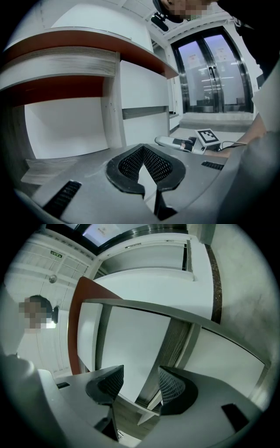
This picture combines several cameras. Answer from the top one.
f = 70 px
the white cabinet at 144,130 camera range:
19 cm
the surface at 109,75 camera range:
13 cm
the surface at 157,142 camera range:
19 cm
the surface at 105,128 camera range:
31 cm
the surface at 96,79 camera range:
25 cm
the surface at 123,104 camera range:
14 cm
